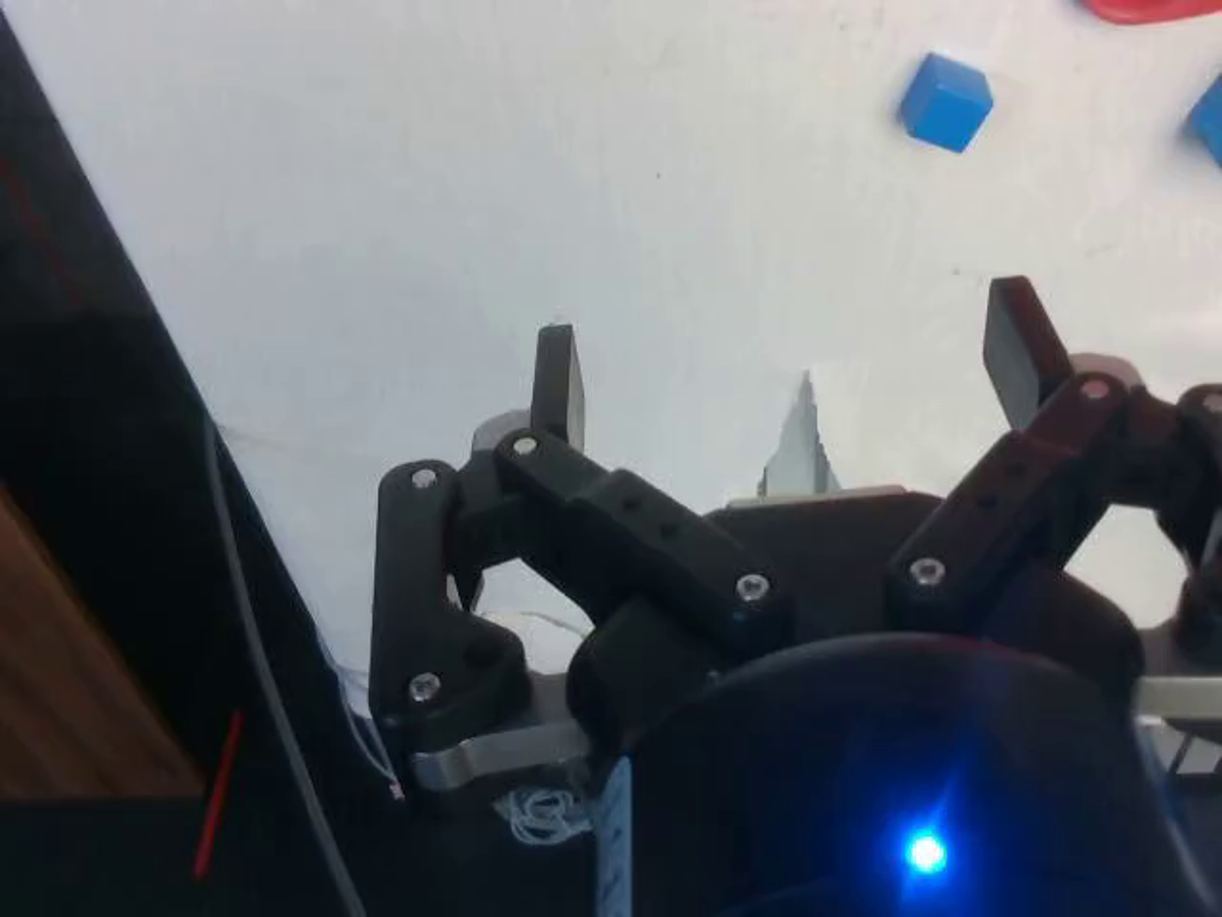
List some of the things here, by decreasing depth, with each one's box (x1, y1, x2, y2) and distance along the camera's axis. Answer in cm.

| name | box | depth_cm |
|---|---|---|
| red stick | [193, 711, 242, 881] | 120.3 |
| brown wooden board | [0, 491, 202, 799] | 111.3 |
| blue cube | [899, 53, 993, 153] | 53.1 |

